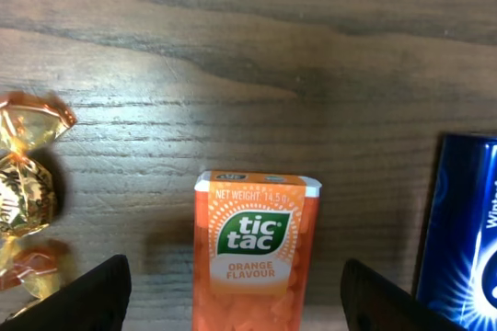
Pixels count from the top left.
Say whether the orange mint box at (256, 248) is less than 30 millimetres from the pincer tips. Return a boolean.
true
